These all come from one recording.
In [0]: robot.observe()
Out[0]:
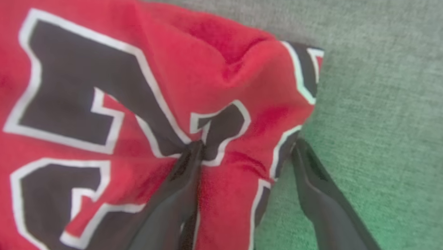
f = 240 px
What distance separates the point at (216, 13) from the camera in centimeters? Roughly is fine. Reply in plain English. It's about 9 cm away.
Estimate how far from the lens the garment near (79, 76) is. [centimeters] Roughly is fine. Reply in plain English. 9 cm, roughly.
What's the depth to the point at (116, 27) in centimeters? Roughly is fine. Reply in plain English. Roughly 8 cm.
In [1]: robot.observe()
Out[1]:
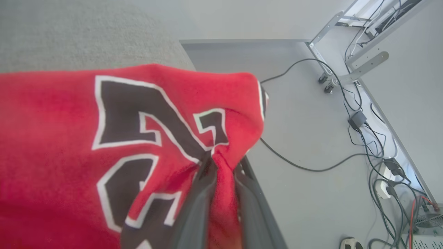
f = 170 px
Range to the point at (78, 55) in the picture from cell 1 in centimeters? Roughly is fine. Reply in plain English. Close to 19 cm.
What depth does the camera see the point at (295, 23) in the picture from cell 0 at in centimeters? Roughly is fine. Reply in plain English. 8 cm or so.
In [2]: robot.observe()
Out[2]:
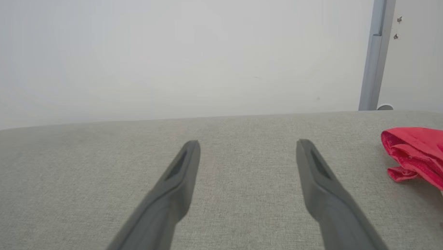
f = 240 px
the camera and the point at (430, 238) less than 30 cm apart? yes
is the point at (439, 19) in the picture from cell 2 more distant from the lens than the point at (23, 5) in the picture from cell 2 no
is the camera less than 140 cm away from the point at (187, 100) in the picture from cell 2 yes
